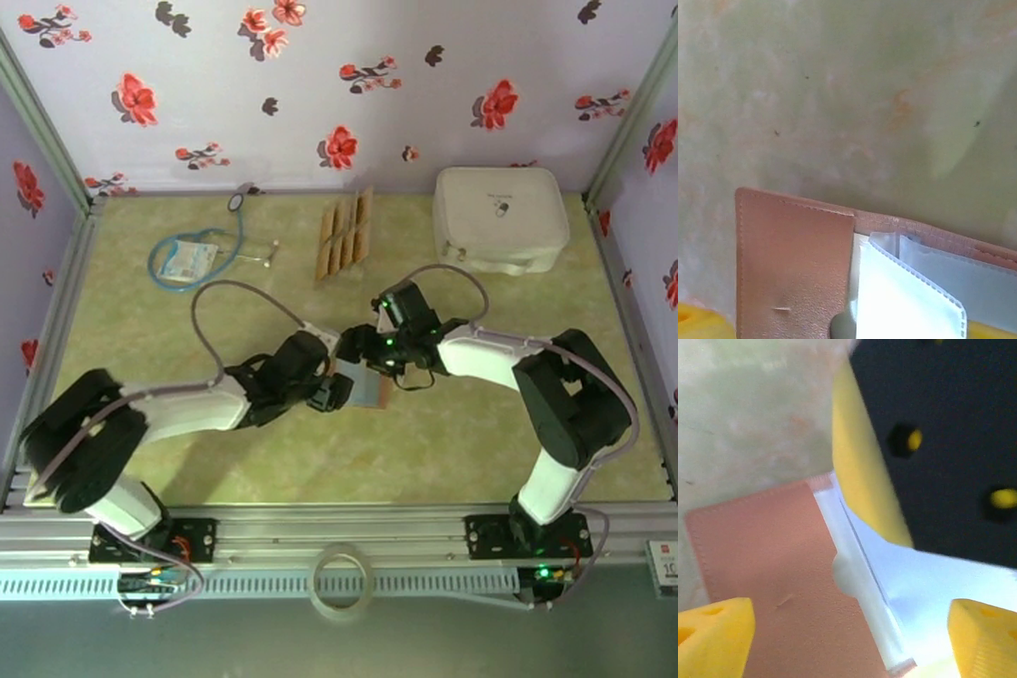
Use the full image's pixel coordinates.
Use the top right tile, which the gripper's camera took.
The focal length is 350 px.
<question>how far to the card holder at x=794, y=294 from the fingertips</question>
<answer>73 mm.</answer>
